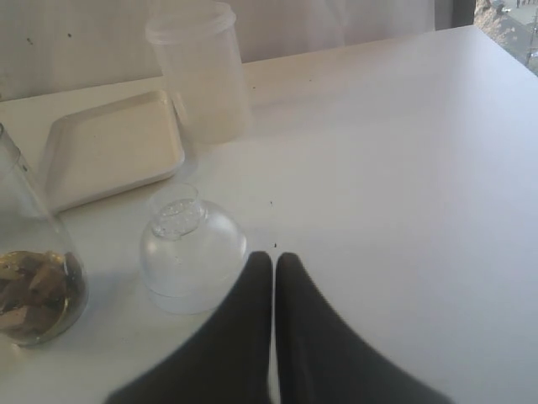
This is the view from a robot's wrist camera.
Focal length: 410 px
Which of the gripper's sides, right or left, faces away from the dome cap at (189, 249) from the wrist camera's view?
right
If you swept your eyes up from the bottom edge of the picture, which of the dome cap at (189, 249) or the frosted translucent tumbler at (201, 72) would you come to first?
the dome cap
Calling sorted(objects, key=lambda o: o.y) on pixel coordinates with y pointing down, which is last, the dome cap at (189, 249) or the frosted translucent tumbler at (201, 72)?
the dome cap
